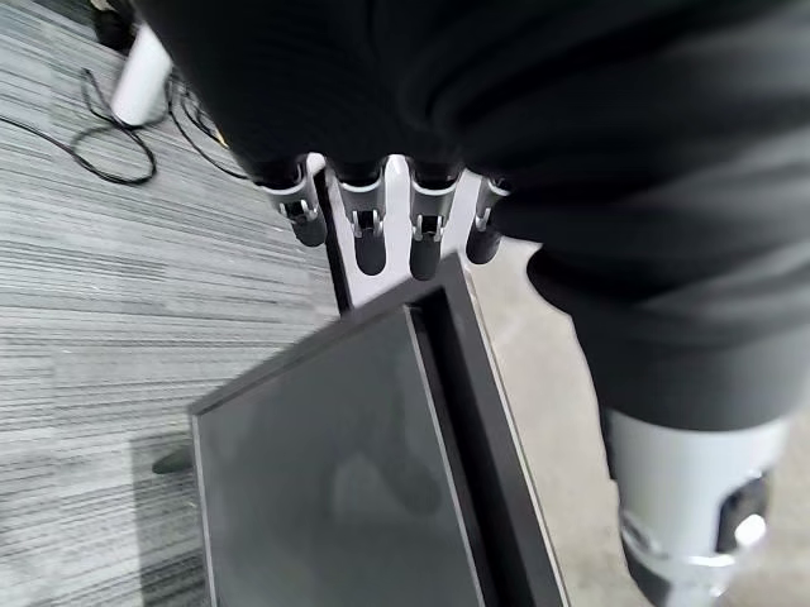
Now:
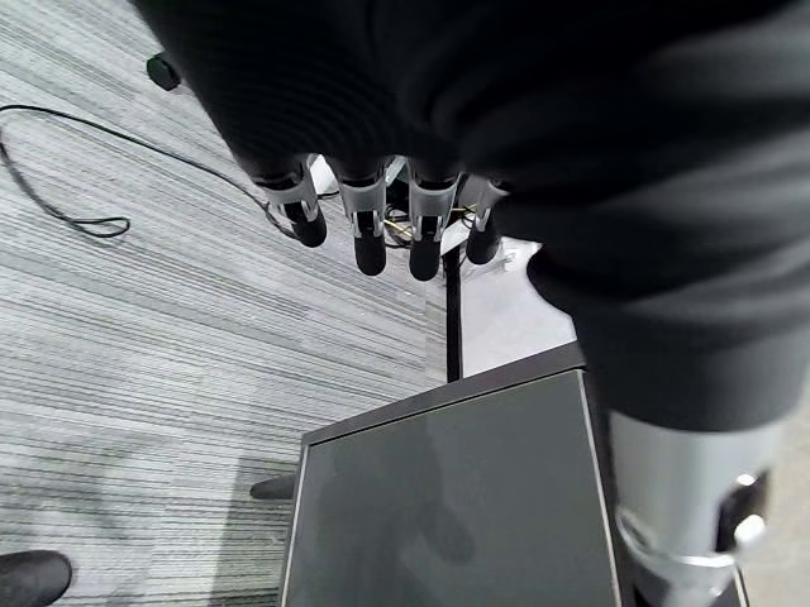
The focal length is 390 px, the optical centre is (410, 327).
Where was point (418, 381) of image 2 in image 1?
[309, 320]
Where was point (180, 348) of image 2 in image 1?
[14, 341]
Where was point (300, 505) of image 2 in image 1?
[206, 471]
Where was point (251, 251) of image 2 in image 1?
[68, 209]
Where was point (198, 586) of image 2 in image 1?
[123, 569]
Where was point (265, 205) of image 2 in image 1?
[70, 149]
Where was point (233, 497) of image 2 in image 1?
[135, 479]
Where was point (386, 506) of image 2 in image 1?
[286, 454]
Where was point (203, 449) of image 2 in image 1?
[83, 442]
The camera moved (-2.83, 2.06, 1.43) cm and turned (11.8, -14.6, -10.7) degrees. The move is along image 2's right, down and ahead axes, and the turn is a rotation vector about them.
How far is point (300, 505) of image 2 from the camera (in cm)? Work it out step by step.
Same point in image 1: (206, 471)
Lens distortion: small
With the camera's turn undone = (206, 471) rotated by (-11.8, 14.6, 10.7) degrees = (279, 517)
Parallax in x = 279 - 300 = -21 px
Pixels from centre = 279 - 410 = -131 px
Depth = (focal length * move right - pixels from centre * move ahead) / parallax = (390 * (-2.83) - (-131) * 1.43) / (-21) = (-1103.7 - (-187.33)) / (-21) = -916.37 / (-21) = 43.6 cm
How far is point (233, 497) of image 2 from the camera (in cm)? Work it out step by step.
Same point in image 1: (135, 479)
Lens distortion: small
With the camera's turn undone = (135, 479) rotated by (-11.8, 14.6, 10.7) degrees = (219, 506)
Parallax in x = 219 - 233 = -14 px
Pixels from centre = 219 - 410 = -191 px
Depth = (focal length * move right - pixels from centre * move ahead) / parallax = (390 * (-2.83) - (-191) * 1.43) / (-14) = (-1103.7 - (-273.13)) / (-14) = -830.57 / (-14) = 59.3 cm
